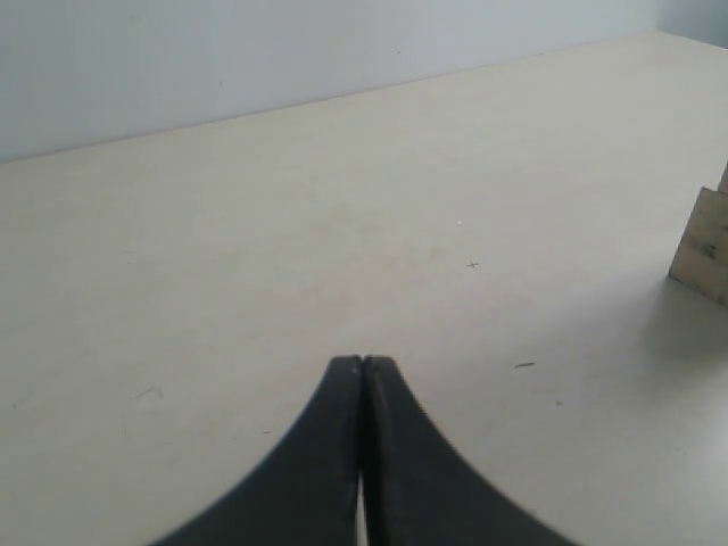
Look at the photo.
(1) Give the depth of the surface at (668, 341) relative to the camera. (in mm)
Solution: 351
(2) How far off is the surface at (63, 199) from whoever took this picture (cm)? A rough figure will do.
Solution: 52
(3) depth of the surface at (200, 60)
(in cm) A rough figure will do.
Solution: 62
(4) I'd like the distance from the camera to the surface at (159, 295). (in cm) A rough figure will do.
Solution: 41
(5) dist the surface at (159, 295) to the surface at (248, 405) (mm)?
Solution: 129
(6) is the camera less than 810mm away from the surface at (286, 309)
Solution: yes
